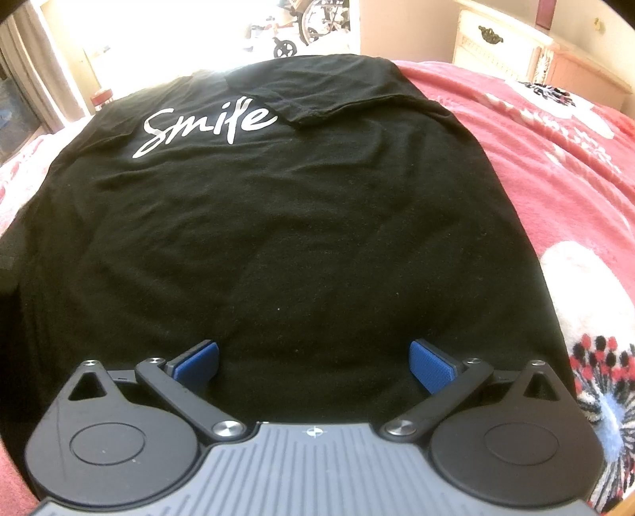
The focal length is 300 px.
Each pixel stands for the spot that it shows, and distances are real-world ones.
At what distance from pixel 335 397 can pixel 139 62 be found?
239.2 cm

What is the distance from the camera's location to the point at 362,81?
24.6cm

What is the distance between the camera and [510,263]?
148 mm

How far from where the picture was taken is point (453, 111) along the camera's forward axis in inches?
8.84

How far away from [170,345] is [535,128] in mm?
365

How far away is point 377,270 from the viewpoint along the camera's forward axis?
0.155 metres

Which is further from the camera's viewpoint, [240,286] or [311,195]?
[311,195]

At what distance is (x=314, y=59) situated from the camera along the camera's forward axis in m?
0.294

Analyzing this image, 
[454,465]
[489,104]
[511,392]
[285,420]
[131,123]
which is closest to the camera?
[454,465]

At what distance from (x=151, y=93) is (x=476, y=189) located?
0.407 meters

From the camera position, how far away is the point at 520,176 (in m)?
0.183

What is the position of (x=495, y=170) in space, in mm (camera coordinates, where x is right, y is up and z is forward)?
(136, 78, 186)

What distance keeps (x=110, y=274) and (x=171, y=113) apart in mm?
200

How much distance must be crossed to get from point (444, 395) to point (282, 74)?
33.3 centimetres

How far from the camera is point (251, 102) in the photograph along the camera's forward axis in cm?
25.1

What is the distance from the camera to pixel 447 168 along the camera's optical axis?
0.184m

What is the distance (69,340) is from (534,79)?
936mm

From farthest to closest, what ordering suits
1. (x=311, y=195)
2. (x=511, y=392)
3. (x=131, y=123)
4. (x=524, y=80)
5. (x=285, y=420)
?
(x=524, y=80), (x=131, y=123), (x=311, y=195), (x=285, y=420), (x=511, y=392)

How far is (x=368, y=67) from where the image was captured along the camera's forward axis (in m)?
0.262

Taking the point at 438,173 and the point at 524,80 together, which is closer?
the point at 438,173

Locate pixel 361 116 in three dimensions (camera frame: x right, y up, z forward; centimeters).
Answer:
(3.7, 13.0, 22.0)

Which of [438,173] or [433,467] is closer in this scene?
[433,467]

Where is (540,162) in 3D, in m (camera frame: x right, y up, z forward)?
(0.198, 0.098, 0.193)
